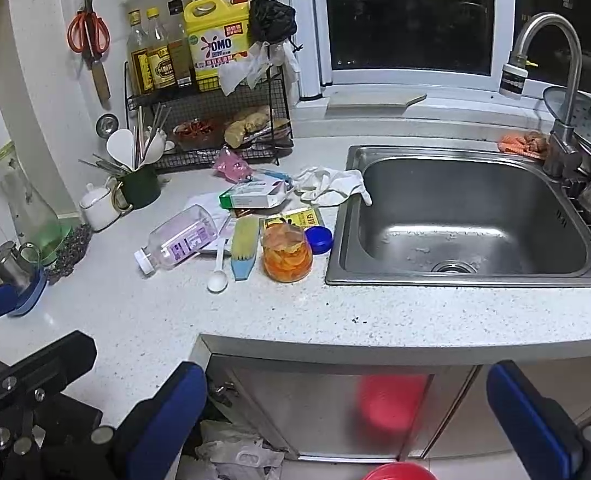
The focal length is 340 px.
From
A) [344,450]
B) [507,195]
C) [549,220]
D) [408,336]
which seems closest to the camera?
[408,336]

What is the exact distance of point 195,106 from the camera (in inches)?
28.72

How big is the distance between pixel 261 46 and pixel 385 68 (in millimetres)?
319

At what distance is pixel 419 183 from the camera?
65.9 centimetres

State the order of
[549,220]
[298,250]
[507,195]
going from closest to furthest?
[298,250]
[549,220]
[507,195]

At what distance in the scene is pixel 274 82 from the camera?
672mm

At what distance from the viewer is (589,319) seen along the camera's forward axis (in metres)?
0.276

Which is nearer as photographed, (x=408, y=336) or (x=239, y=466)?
(x=408, y=336)

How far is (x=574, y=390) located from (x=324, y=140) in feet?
2.403

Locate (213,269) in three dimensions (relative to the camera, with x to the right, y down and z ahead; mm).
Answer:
(-116, 40, 459)

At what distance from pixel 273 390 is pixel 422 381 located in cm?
23.0

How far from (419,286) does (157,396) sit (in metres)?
0.344

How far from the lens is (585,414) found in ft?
1.525

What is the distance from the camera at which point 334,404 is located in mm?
497

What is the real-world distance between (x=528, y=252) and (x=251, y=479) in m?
0.843

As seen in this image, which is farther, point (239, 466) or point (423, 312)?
point (239, 466)

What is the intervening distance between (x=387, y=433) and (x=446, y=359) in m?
0.390

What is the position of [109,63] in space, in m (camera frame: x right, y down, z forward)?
(-0.435, -0.399, 0.592)

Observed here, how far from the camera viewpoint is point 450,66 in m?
0.660

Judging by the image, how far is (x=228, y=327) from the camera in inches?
14.82

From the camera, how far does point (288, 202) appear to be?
1.815ft

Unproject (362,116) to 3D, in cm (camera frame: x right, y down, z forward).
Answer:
(14.2, -28.1, 70.6)

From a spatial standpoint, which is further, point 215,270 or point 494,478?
point 494,478
